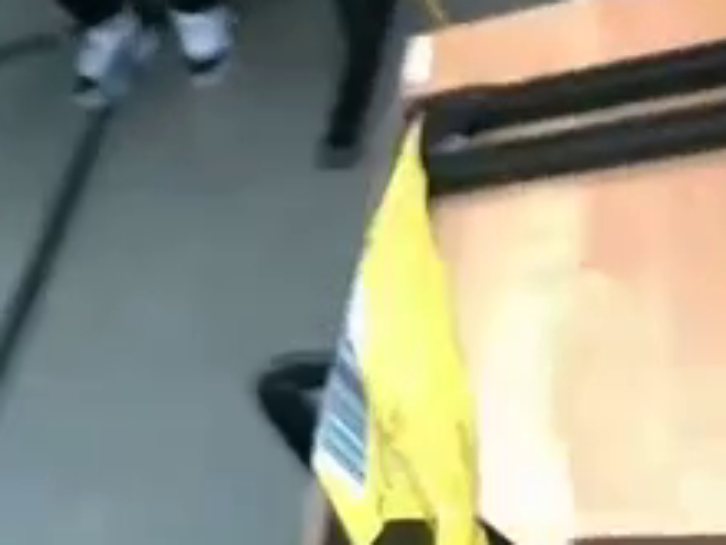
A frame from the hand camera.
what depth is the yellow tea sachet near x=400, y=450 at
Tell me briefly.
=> Around 0.11 metres.
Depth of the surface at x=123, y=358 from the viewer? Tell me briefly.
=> Somewhere near 2.02 metres.
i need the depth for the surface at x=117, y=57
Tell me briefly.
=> Somewhere near 2.71 metres.
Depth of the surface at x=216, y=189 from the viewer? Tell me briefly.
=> About 2.27 metres from the camera.
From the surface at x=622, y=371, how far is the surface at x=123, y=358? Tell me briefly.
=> They're about 1.58 metres apart.
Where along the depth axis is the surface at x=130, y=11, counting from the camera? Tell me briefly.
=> Roughly 2.73 metres from the viewpoint.
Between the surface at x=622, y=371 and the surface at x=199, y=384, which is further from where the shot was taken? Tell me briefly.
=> The more distant is the surface at x=199, y=384.
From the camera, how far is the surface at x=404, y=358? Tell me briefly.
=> It's 0.11 metres away.
